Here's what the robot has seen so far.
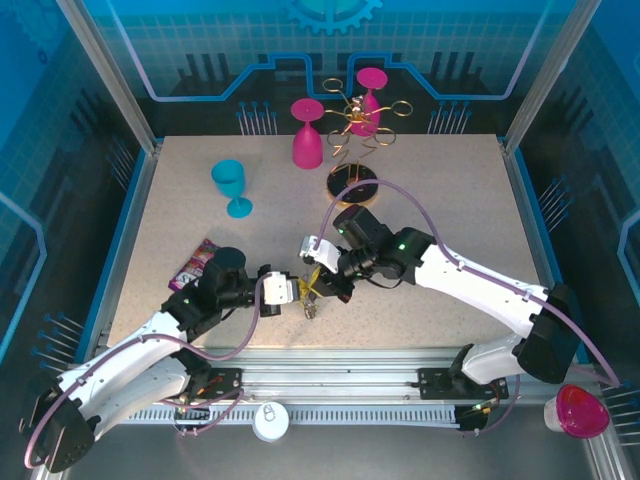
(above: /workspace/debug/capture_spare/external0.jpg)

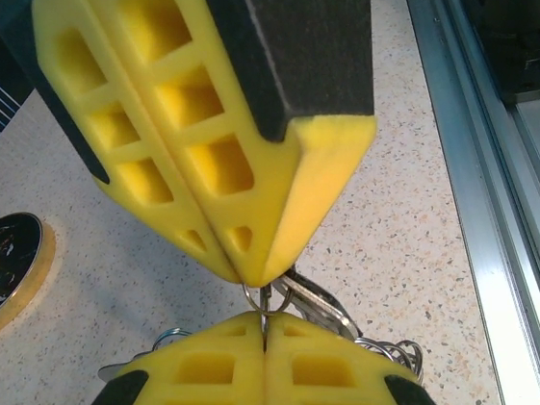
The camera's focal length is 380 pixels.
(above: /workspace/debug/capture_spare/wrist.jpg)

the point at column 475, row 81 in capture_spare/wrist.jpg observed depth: 355 mm
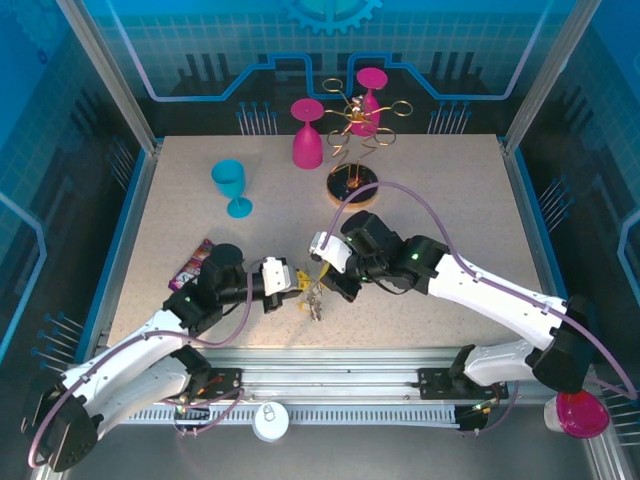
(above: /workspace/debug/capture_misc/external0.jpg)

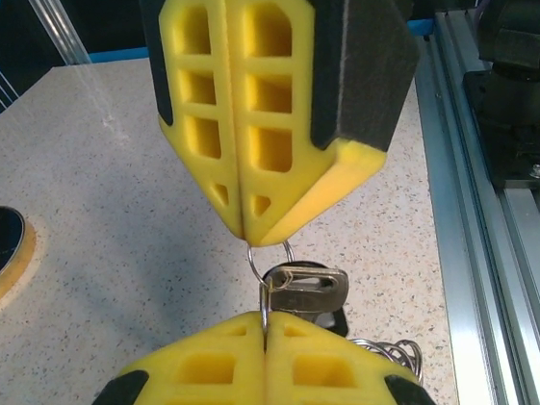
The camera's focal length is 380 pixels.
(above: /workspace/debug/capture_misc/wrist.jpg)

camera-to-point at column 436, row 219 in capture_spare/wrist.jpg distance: 284 mm
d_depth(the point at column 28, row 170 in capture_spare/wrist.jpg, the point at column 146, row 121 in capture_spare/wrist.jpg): 484 mm
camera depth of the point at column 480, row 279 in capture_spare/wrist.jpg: 253 mm
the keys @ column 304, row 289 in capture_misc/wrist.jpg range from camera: 111 mm
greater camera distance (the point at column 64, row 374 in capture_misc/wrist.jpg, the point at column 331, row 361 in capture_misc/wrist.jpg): The point at column 64, row 374 in capture_misc/wrist.jpg
